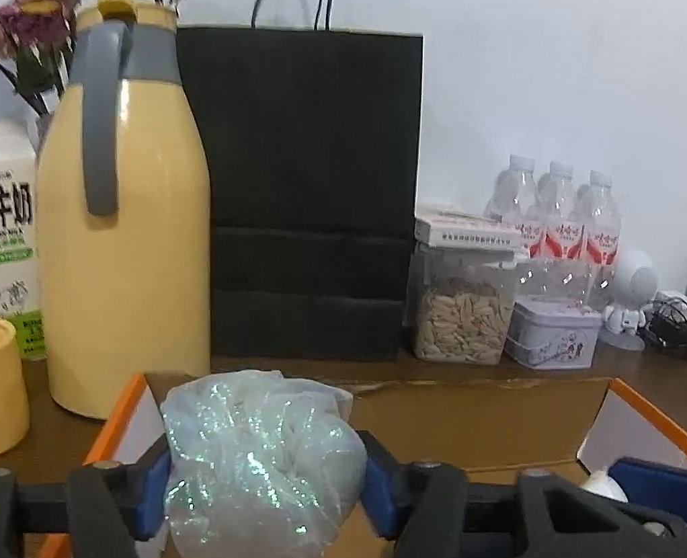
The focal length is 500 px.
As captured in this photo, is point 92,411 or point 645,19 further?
point 645,19

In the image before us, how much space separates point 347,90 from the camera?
45.2 cm

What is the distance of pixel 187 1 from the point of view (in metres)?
0.501

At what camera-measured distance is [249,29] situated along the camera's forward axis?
0.438 m

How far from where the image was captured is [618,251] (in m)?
0.663

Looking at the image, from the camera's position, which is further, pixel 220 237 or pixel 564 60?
pixel 564 60

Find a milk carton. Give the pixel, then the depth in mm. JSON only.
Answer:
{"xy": [1, 232], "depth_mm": 373}

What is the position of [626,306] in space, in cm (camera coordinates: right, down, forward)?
(40.4, 3.0, 62.9)

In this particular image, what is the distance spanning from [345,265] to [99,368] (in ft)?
0.819

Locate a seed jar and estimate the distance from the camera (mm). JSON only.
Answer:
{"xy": [461, 306], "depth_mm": 500}

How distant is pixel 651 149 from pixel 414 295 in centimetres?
46.1

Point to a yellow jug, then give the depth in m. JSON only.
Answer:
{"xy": [130, 204], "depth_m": 0.306}

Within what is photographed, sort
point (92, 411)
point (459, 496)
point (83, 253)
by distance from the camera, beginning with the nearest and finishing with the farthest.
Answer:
point (459, 496) → point (83, 253) → point (92, 411)

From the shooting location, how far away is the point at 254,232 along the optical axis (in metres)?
0.470

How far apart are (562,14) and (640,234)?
0.332m

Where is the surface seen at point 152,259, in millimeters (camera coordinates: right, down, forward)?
(-130, -14, 326)

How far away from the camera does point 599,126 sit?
61.4 cm

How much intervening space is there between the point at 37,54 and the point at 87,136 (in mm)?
239

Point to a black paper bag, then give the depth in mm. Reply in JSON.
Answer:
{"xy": [310, 184], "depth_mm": 470}

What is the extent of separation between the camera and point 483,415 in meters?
0.315

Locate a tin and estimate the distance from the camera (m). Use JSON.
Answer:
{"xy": [552, 339], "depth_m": 0.519}

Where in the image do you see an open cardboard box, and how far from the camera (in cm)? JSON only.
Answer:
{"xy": [472, 414], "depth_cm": 31.3}

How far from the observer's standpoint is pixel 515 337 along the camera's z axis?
0.546 m
